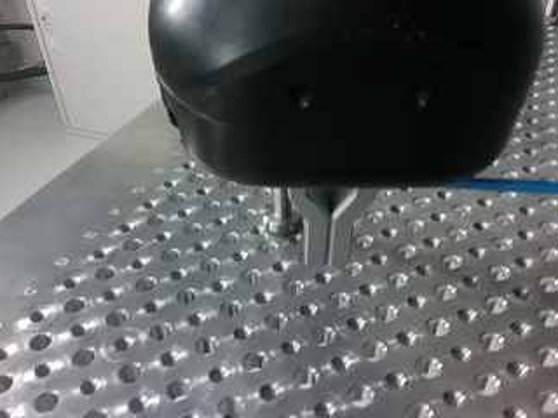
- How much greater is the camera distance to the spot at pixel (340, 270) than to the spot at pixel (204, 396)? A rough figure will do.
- 5 cm
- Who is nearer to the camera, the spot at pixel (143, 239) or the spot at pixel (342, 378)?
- the spot at pixel (342, 378)
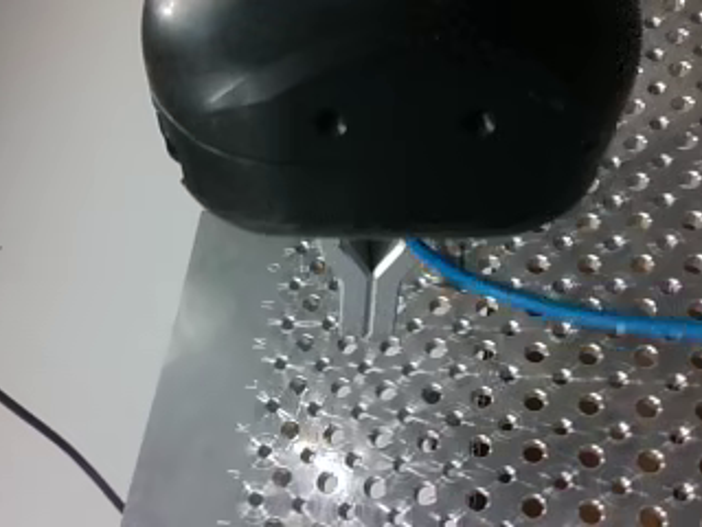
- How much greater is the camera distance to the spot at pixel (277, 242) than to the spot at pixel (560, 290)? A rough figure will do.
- 5 cm
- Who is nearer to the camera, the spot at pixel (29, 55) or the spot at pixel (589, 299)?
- the spot at pixel (589, 299)
